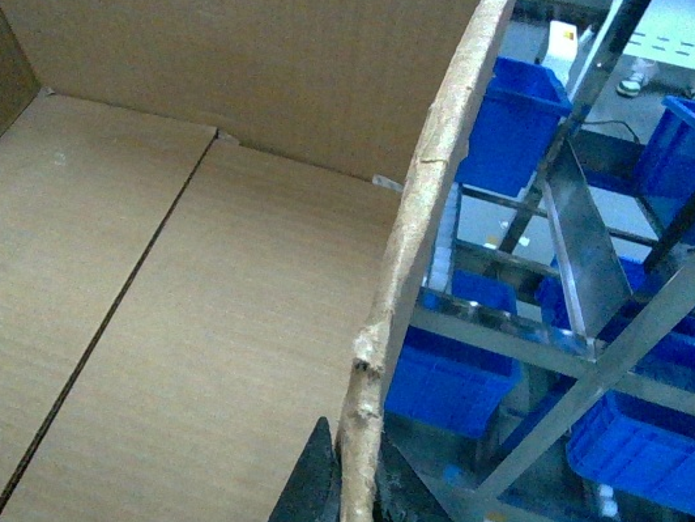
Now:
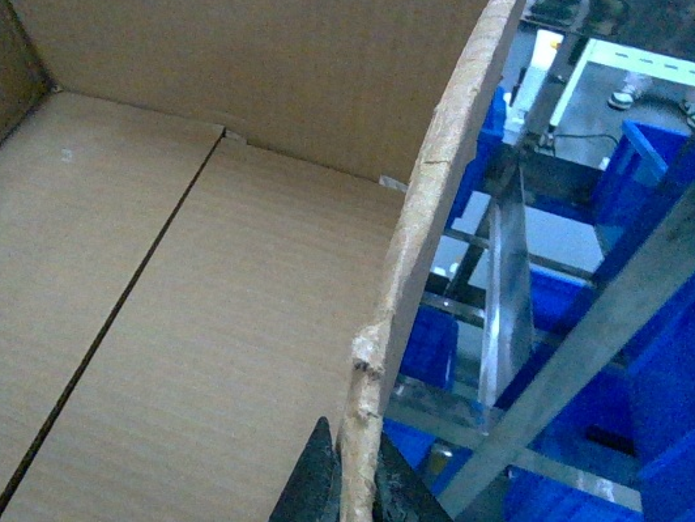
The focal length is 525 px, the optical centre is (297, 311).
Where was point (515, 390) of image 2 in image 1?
[621, 320]
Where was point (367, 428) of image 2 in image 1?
on the gripper
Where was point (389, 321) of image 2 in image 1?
on the gripper
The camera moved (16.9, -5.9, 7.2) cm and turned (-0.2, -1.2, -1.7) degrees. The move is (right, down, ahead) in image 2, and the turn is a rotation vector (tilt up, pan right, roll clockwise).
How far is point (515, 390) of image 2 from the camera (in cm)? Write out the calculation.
Match in image 1: (621, 320)
Lens distortion: small
With the camera's turn undone = (621, 320) rotated by (0.2, 1.2, 1.7) degrees = (636, 328)
Parallax in x = 636 − 515 = 121 px
Pixels from centre = 636 − 297 = 339 px
Depth = (focal length × move right − pixels from centre × move ahead) ÷ parallax = (525 × 16.9 − 339 × 7.2) ÷ 121 = (8872.5 − 2440.8) ÷ 121 = 6431.7 ÷ 121 = 53.2 cm
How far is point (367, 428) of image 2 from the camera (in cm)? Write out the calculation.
Match in image 1: it moves with the camera, so can't triangulate
Depth by eye ≈ 8.1 cm
